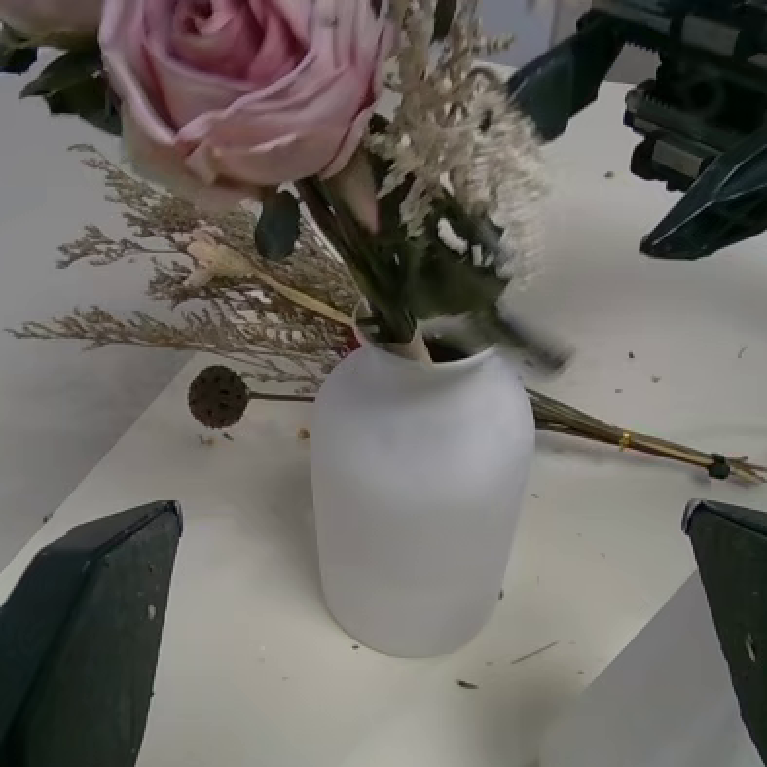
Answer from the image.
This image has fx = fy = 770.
How broad is the rounded white vase at pixel (421, 446)? Answer in millimeters. Use a full sentence. From the image, the width of the rounded white vase at pixel (421, 446) is estimated at 67 millimetres.
